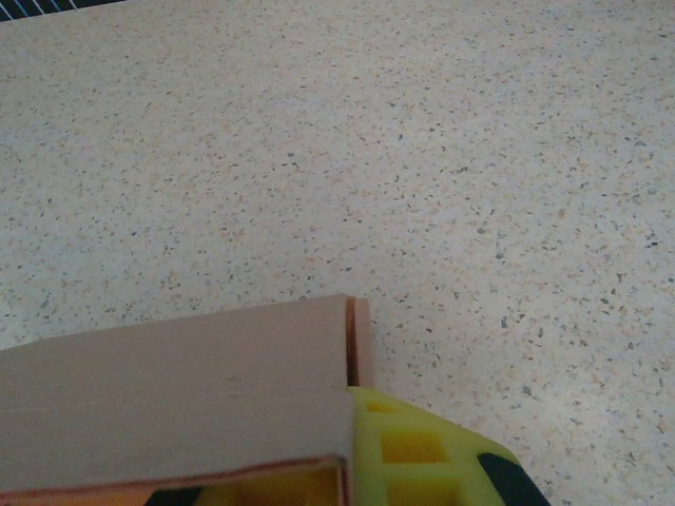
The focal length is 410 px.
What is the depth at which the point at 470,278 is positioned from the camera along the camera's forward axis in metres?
0.208

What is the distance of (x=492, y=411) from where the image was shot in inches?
6.87

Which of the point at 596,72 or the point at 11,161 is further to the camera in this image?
the point at 11,161

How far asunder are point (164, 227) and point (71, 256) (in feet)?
0.198

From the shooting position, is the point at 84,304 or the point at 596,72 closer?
the point at 84,304

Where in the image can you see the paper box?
[179, 390]

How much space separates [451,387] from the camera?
0.598 ft

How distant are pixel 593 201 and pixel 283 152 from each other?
186mm

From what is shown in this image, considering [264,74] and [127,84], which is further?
[127,84]

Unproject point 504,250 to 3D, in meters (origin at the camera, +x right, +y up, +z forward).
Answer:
(0.086, 0.004, 0.213)

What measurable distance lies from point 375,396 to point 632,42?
327mm

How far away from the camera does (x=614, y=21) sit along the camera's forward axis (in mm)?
294

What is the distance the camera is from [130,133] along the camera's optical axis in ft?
1.011

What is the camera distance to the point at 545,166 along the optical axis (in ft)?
0.778

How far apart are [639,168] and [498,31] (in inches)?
6.01

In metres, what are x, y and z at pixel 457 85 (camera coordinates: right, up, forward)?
(0.081, 0.118, 0.283)

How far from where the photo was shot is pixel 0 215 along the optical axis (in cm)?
28.2

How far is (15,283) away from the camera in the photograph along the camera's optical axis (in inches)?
9.80
